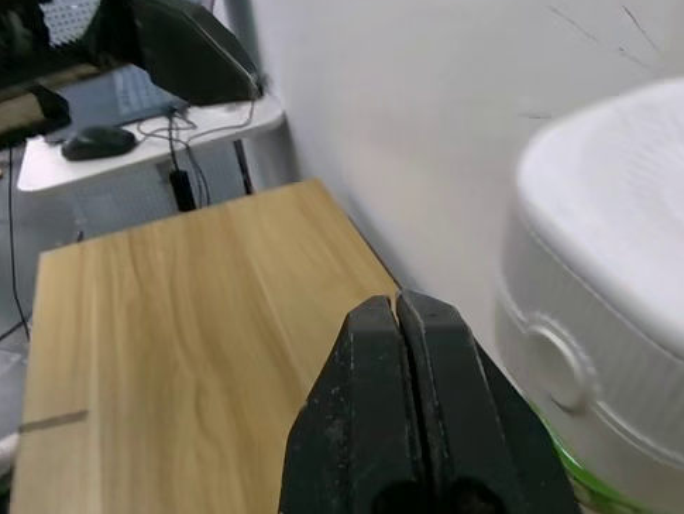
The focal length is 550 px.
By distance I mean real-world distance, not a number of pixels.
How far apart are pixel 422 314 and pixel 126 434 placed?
1.166 ft

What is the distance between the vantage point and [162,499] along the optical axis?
33.9 centimetres

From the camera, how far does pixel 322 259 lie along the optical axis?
51.3cm

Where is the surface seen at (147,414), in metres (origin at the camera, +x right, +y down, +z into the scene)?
(-0.138, 0.112, 0.391)

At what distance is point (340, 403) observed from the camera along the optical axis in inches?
2.68

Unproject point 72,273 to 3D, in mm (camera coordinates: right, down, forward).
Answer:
(-263, 16, 537)

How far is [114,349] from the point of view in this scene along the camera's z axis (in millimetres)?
447

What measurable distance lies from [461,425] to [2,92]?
175 mm

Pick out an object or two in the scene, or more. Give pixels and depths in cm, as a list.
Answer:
- mouse [102, 137]: 84.4 cm

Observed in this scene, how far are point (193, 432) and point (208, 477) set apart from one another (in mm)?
38

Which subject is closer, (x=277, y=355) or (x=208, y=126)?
(x=277, y=355)

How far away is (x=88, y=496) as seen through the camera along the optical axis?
1.138 ft

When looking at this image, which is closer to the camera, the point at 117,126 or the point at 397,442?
the point at 397,442

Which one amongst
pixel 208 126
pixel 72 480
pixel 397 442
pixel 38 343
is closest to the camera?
pixel 397 442

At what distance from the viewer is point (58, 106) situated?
18.4 centimetres

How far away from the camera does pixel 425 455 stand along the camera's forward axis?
2.46 inches

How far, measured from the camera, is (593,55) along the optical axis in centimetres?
20.2
